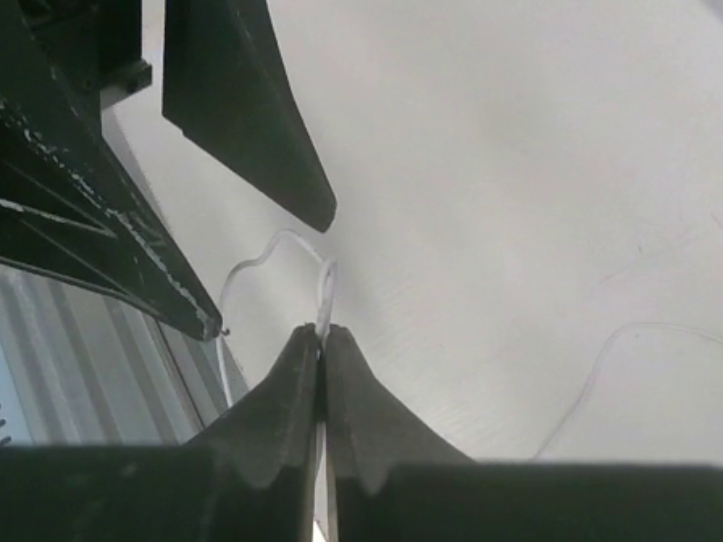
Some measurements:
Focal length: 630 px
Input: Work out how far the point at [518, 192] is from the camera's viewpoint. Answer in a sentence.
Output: Its depth is about 0.372 metres.
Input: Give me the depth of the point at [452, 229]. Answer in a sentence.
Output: The camera is 0.369 metres from the point at [452, 229].
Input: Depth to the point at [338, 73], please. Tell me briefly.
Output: About 0.422 metres.
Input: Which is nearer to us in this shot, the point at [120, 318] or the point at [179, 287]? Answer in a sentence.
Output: The nearer one is the point at [179, 287].
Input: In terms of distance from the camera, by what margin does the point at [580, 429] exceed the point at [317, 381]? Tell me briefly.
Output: by 0.197 metres
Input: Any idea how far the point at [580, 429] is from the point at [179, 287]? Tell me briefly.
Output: approx 0.236 metres
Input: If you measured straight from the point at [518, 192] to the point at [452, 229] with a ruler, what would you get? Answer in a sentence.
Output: The distance is about 0.044 metres.
